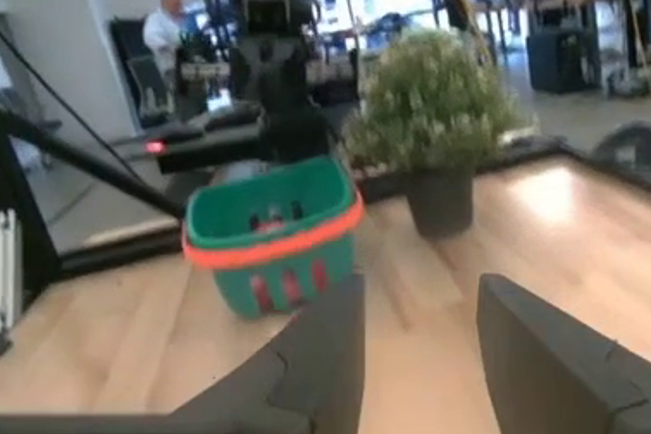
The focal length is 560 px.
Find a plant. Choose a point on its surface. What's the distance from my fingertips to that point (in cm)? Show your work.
Where the fingertips would meet: at (430, 291), depth ~ 10.9 cm
Plant: at (433, 123), depth ~ 53.6 cm
Ahead = object depth - fingertip depth = 53.6 - 10.9 = 42.7 cm
Right of the fingertips ~ 4.4 cm
Down from the fingertips ~ -8.9 cm
Total distance = sqrt(ahead**2 + right**2 + down**2) = sqrt(42.7**2 + 4.4**2 + (-8.9)**2) = 43.8 cm
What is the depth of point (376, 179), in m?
0.804
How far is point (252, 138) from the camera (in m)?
1.269
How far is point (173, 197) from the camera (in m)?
0.743
